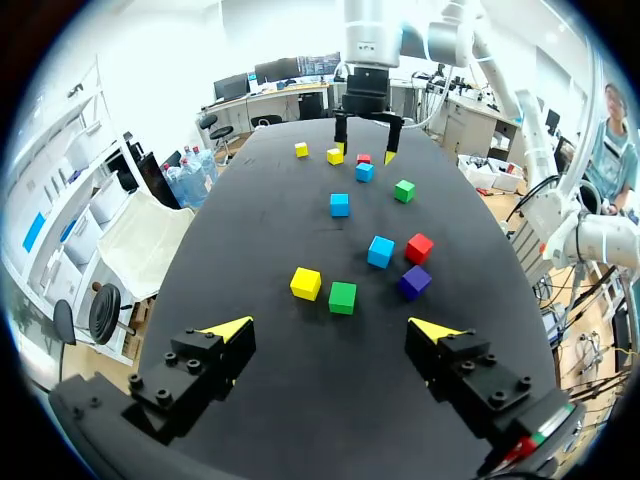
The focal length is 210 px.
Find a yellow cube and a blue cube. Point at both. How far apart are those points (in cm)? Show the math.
Yellow cube: at (305, 284), depth ~ 26.0 cm
Blue cube: at (381, 250), depth ~ 28.7 cm
Gap across the image ~ 11.1 cm
Depth gap = 28.7 - 26.0 = 2.7 cm
Total distance = sqrt(gap across the image**2 + depth gap**2) = sqrt(11.1**2 + 2.7**2) = 11.4 cm
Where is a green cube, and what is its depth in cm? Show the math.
Location: (343, 292)
Edges: (330, 296), (354, 299)
Span in the image = sqrt((354 - 330)**2 + (299 - 296)**2) = 24 px
Actual span ~ 2.9 cm
Distance = focal length * actual span / span in the image = 210 * 2.9 / 24 = 25.4 cm
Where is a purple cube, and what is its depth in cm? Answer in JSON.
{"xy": [416, 279], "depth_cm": 25.3}
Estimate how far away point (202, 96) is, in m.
2.09
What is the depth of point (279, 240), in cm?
35.2
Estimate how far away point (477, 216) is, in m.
0.36
